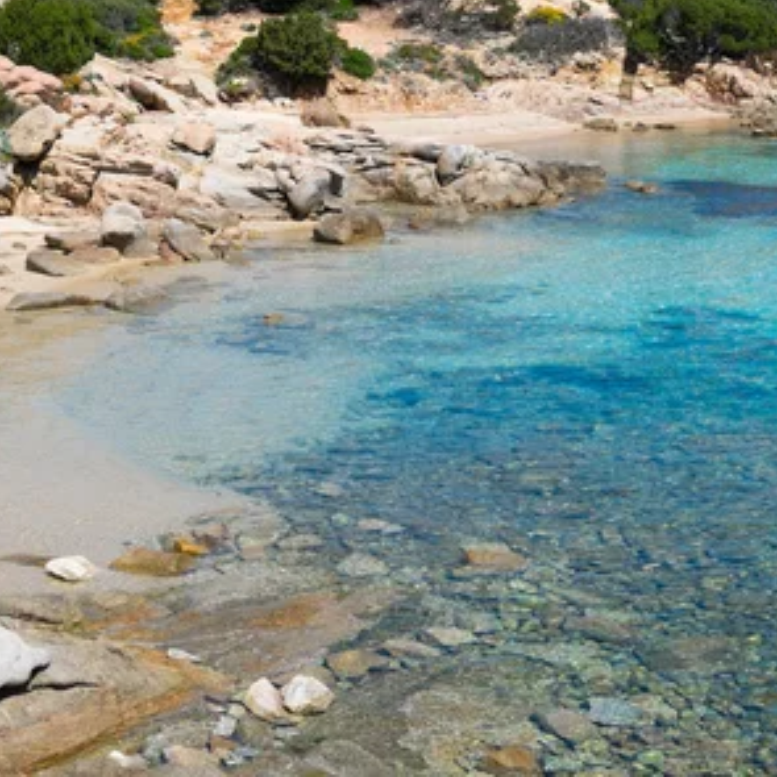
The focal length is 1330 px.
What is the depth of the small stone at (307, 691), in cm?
699.4
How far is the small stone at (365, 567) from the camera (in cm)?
893.0
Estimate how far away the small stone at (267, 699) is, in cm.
695.7
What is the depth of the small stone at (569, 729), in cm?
686.7
